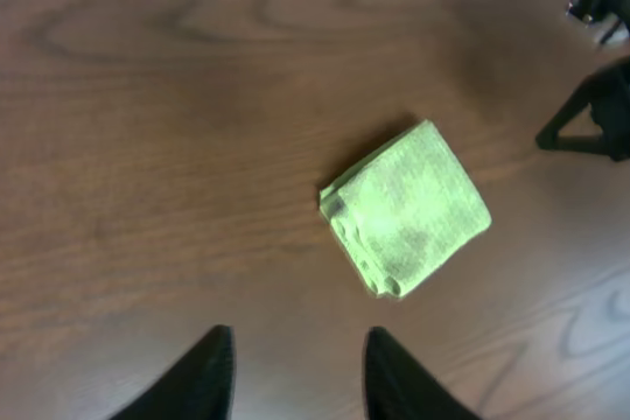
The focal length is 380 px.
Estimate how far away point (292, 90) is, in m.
0.388
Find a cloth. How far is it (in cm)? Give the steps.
Position in the image: (403, 208)
Endpoints: (346, 252), (464, 172)
Span in pixels = sqrt((464 - 346)^2 + (252 - 172)^2) = 143 px
Real span ≈ 14.7 cm
Distance = focal length * real span / span in pixels = 380 * 14.7 / 143 = 39.1 cm
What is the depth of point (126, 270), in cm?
31.8
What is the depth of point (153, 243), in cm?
32.7
